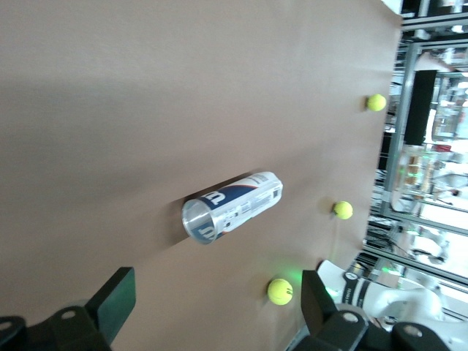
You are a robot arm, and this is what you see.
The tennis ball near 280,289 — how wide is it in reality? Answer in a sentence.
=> The estimated width of the tennis ball near 280,289 is 6.6 centimeters.
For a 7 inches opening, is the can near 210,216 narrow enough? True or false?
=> true
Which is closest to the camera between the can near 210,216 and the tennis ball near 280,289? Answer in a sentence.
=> Checking the can near 210,216 against the tennis ball near 280,289, the one with less depth is the can.
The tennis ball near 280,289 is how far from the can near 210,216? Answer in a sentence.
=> Measured in 3D, the distance from the can near 210,216 to the tennis ball near 280,289 is 42.1 centimeters.
